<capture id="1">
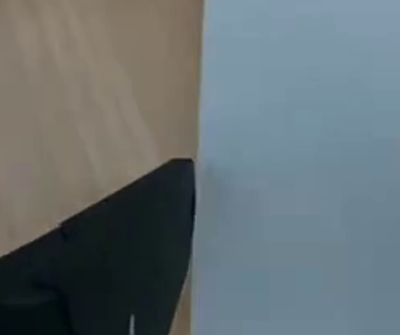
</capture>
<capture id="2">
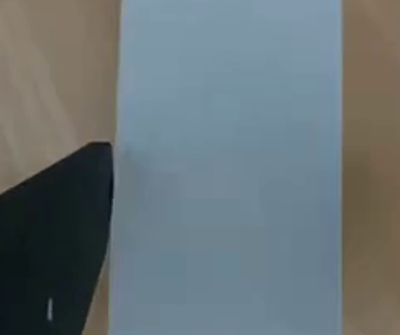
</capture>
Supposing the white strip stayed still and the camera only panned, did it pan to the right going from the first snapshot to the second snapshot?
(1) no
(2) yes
2
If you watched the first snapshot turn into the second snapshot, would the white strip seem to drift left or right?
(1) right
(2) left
2
